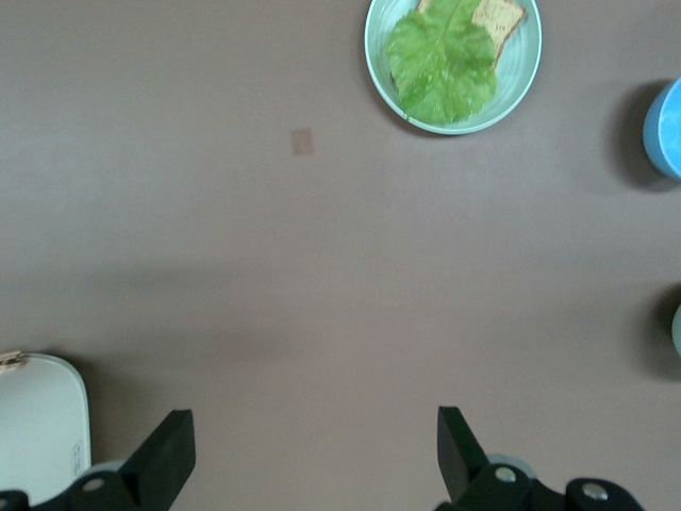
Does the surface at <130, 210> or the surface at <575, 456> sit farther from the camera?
surface at <575, 456>
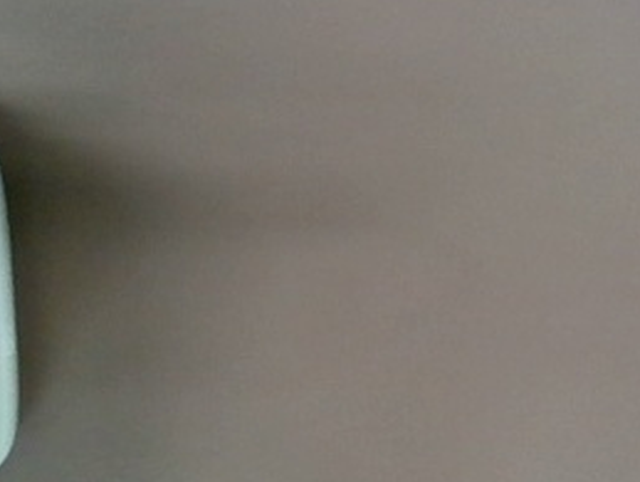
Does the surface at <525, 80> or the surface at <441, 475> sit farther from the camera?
surface at <441, 475>
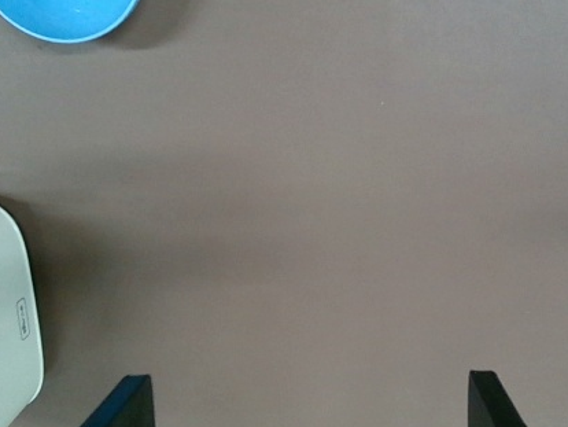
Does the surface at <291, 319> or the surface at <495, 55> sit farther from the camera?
surface at <291, 319>
